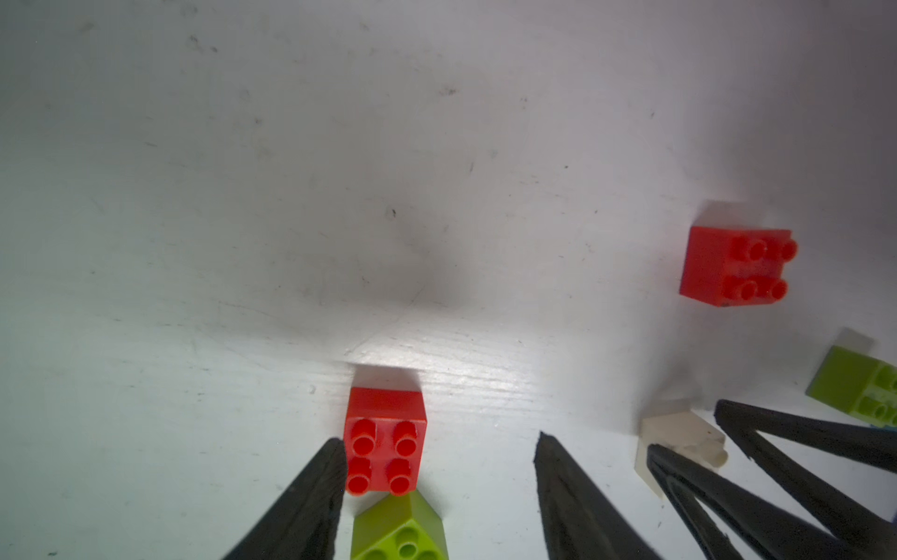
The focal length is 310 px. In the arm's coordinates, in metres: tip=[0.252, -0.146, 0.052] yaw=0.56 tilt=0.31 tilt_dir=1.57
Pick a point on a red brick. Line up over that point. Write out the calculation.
Red brick: pixel (386, 439)
Spot straight below the gripper: (425, 373)
Gap right in the picture ≈ -0.018 m
Gap up in the picture ≈ -0.016 m
Picture right, in the arm's axes = (cos(yaw), sin(yaw)) = (cos(0.56), sin(0.56)) = (0.847, 0.531)
Picture up, in the arm's axes = (-sin(yaw), cos(yaw)) = (-0.531, 0.847)
Move = gap right × picture right + gap up × picture up = -0.018 × (0.847, 0.531) + (-0.016) × (-0.531, 0.847) = (-0.007, -0.023) m
Target = tip + move = (0.252, -0.146) + (-0.007, -0.023) = (0.245, -0.169) m
Distance to move = √((-0.007)² + (-0.023)²) = 0.024 m
Lined up before the move (within 0.02 m)? 0.024 ≥ 0.02, so no
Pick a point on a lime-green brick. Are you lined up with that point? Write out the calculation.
Lime-green brick: pixel (400, 530)
Spot straight below the gripper: (425, 373)
Gap right in the picture ≈ -0.014 m
Gap up in the picture ≈ -0.060 m
Picture right, in the arm's axes = (cos(yaw), sin(yaw)) = (cos(0.56), sin(0.56)) = (0.847, 0.531)
Picture up, in the arm's axes = (-sin(yaw), cos(yaw)) = (-0.531, 0.847)
Move = gap right × picture right + gap up × picture up = -0.014 × (0.847, 0.531) + (-0.060) × (-0.531, 0.847) = (0.020, -0.058) m
Target = tip + move = (0.252, -0.146) + (0.020, -0.058) = (0.272, -0.204) m
Distance to move = √(0.020² + (-0.058)²) = 0.061 m
Lined up (within 0.02 m)? 0.061 ≥ 0.02, so no
